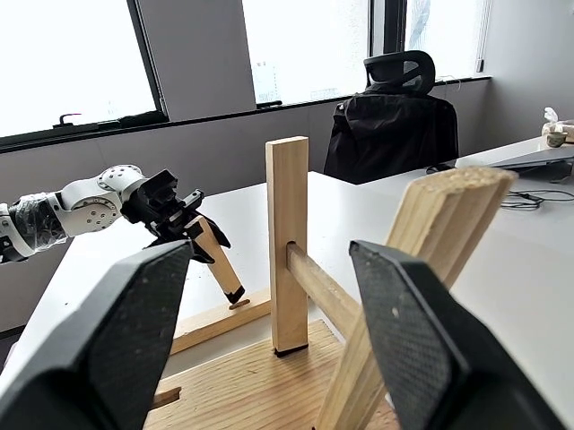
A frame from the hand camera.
Input: From the surface at (62, 53), how far is the loose crossbar @ (223, 269) in mm?
Output: 1478 mm.
Input: From the surface at (340, 19), how far is the surface at (13, 209) in mm?
Output: 1956 mm.
Input: From the surface at (148, 292), how far is the surface at (298, 203) in mm?
Output: 199 mm.
